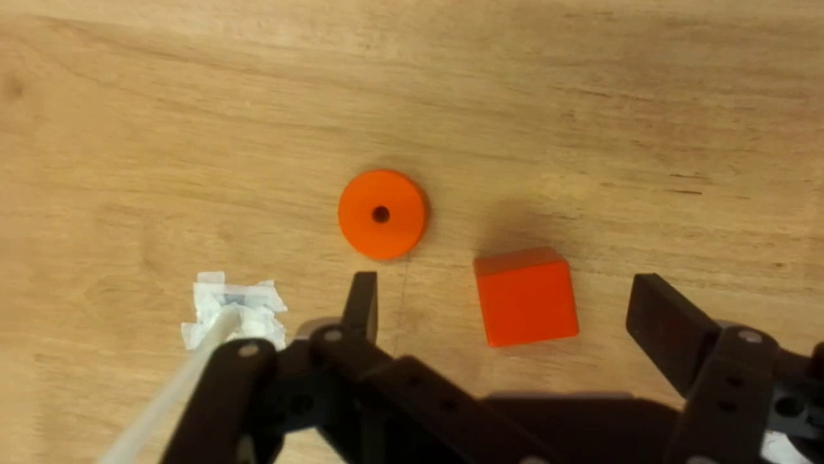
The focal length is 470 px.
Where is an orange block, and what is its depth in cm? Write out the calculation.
Location: (524, 282)
Opposite edges: (480, 304), (572, 289)
Span in pixels = sqrt((572 - 480)^2 + (304 - 289)^2) = 93 px
True span: about 3.3 cm
Distance from the camera = focal length * true span / span in pixels = 470 * 3.3 / 93 = 16.7 cm
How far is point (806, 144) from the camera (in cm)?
18.5
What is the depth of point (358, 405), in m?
0.097
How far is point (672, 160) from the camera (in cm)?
19.0
